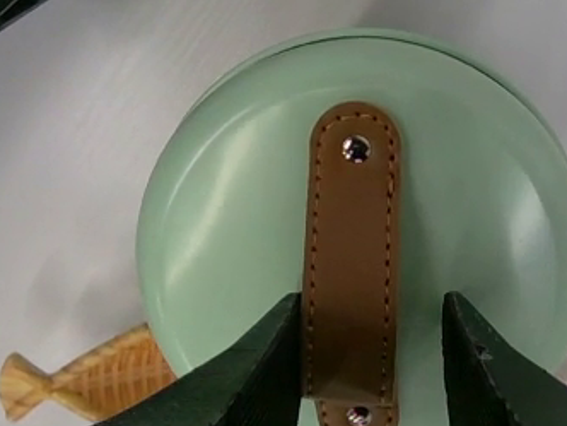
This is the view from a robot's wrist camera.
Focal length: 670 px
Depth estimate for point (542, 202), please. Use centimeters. Roughly 13.9 centimeters
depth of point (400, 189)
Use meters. Roughly 0.139 meters
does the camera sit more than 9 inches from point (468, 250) No
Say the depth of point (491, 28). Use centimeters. Roughly 28.5 centimeters
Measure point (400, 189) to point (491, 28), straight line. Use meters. Roughly 0.178 meters
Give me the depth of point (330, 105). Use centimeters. Roughly 14.0 centimeters
